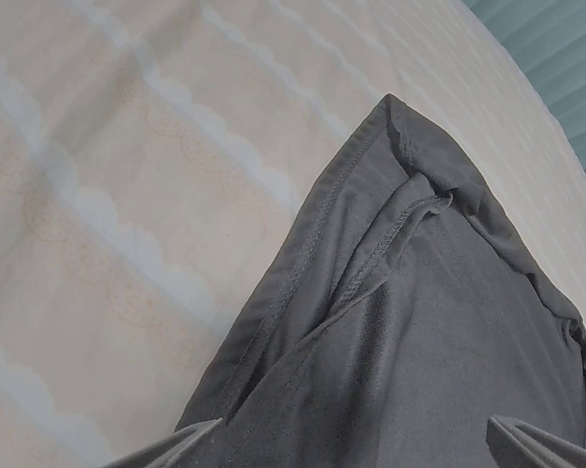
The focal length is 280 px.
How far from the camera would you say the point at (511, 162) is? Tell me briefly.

I'd say 346 mm.

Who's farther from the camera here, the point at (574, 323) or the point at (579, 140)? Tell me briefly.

Looks like the point at (579, 140).

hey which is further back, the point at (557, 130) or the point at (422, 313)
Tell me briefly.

That would be the point at (557, 130).

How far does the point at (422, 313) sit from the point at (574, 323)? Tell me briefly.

approx 319 mm

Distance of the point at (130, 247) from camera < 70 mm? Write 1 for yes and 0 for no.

0

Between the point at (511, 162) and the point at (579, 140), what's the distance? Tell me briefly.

I get 1341 mm.

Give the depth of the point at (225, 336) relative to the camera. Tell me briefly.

Close to 123 mm.

